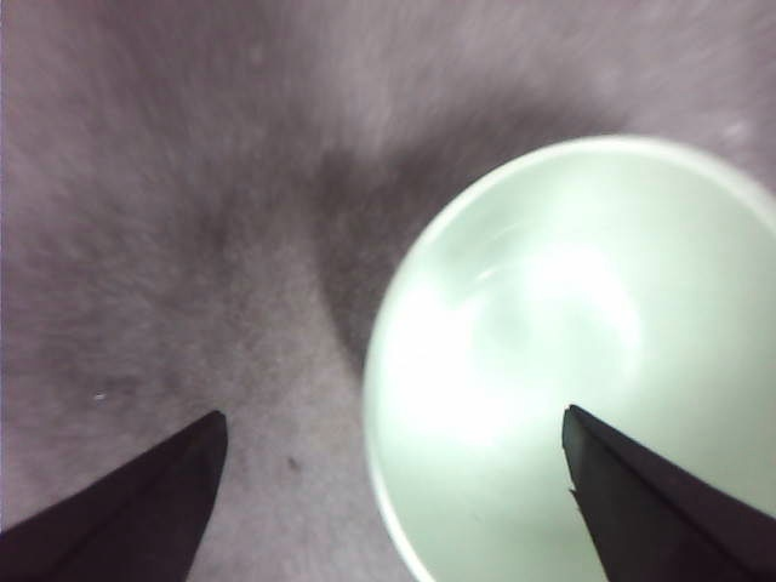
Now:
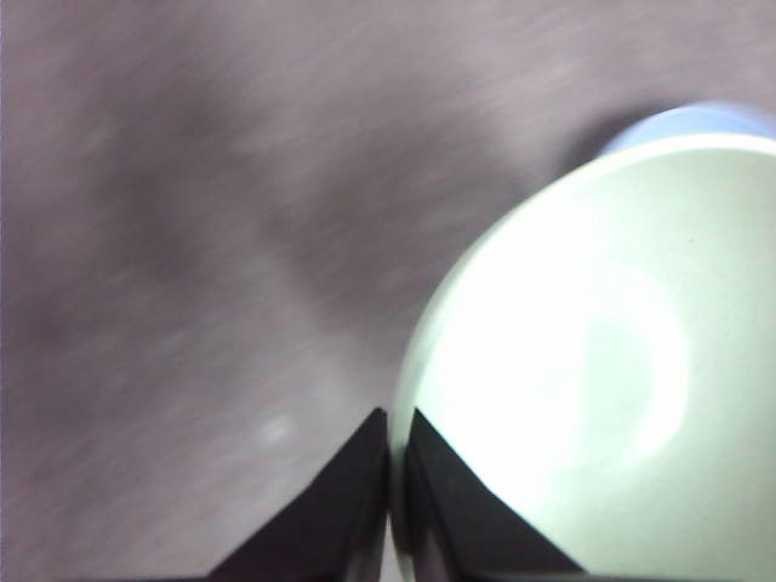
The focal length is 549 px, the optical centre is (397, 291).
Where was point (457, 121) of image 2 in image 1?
out of view
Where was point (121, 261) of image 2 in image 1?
[276, 27]
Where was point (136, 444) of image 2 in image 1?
[301, 273]
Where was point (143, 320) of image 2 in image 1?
[306, 112]
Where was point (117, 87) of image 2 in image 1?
out of view
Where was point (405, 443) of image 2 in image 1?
on the gripper
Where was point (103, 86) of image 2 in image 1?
out of view
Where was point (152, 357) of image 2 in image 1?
[317, 162]
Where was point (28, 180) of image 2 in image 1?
out of view
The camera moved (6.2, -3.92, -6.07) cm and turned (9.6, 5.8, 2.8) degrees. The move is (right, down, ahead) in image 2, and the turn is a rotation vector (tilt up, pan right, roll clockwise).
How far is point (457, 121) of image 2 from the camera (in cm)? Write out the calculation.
In image 1: out of view, so can't triangulate
Estimated depth ≈ 30.6 cm
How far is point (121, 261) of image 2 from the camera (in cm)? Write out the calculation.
In image 1: (276, 27)
Lens distortion: small
Without the rotation = (276, 27) rotated by (-9.6, -5.8, -2.8) degrees = (215, 134)
Shift in y = 134 - 261 = -127 px
Pixels from centre = 134 - 291 = -157 px
Depth = (focal length × move down - pixels from centre × move ahead) / shift = (549 × (-3.92) - (-157) × (-6.07)) / (-127) = (-2152.08 - 952.99) / (-127) = -3105.07 / (-127) = 24.4 cm
